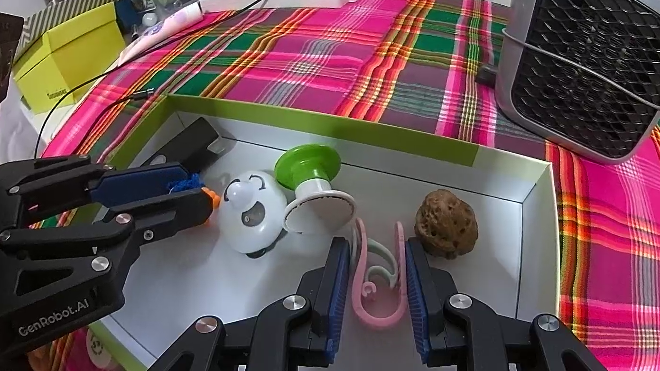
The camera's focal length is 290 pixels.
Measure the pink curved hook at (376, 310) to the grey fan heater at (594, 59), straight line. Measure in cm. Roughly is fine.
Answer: Roughly 17 centimetres in a straight line.
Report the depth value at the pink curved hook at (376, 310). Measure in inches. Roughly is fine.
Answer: It's 4 inches away.
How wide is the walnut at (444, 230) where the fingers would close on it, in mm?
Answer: Around 28 millimetres, I'd say.
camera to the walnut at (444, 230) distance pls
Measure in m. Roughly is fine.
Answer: Somewhere near 0.11 metres.
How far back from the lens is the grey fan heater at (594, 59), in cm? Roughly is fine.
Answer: It's 12 centimetres away.
